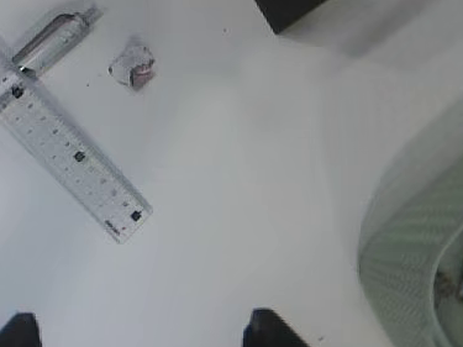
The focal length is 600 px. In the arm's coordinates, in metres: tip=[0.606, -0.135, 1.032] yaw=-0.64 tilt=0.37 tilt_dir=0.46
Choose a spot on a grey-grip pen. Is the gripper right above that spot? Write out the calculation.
Grey-grip pen: pixel (67, 30)
Going straight down, the gripper lands at: (61, 204)
Offset right in the image ≈ 0.005 m
Offset up in the image ≈ 0.100 m
Image right, in the arm's axes = (cos(yaw), sin(yaw)) = (cos(-0.64), sin(-0.64)) = (0.802, -0.597)
Image up, in the arm's axes = (-sin(yaw), cos(yaw)) = (0.597, 0.802)
Move = offset right · image right + offset up · image up = 0.005 · (0.802, -0.597) + 0.100 · (0.597, 0.802) = (0.064, 0.077) m
Goal = tip + move = (0.606, -0.135) + (0.064, 0.077) = (0.670, -0.058) m
Length of the move = √(0.064² + 0.077²) = 0.100 m
Lined up (within 0.02 m)? 0.100 ≥ 0.02, so no
